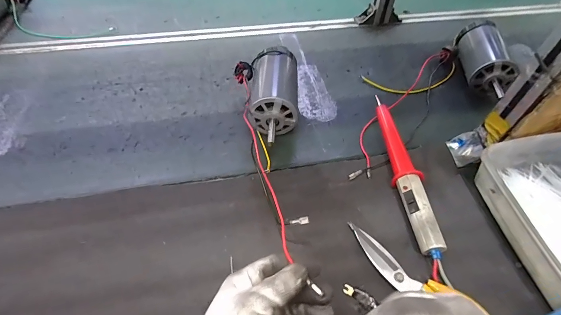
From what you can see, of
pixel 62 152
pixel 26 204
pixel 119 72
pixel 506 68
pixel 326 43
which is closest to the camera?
pixel 26 204

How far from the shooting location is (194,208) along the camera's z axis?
424mm

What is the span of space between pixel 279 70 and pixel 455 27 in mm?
580

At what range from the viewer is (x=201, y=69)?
641 millimetres

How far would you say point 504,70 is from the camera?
0.561 m

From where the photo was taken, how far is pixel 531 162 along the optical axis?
466mm

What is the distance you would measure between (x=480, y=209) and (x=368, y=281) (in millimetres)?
211

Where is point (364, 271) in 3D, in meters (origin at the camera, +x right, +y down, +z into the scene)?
(0.103, 0.139, 0.371)

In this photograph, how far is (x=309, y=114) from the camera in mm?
564

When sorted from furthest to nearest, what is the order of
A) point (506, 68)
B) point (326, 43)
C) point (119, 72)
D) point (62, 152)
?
point (326, 43)
point (119, 72)
point (506, 68)
point (62, 152)

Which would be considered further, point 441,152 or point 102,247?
point 441,152

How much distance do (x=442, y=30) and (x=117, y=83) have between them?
31.54 inches

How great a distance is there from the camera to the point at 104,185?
1.445 feet

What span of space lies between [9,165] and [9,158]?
2.2cm

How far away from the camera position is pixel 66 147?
49.8 cm

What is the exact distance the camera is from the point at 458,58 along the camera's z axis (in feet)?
2.165

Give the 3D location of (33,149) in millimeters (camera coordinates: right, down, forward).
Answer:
(-404, -12, 497)

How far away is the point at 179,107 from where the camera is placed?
1.870 ft

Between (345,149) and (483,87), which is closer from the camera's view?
(345,149)

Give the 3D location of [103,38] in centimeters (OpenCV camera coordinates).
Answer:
(-41.0, -27.5, 70.2)

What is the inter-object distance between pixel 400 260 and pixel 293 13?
68.4 centimetres

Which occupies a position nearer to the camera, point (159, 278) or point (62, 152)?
point (159, 278)

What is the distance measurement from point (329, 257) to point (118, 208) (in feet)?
0.962
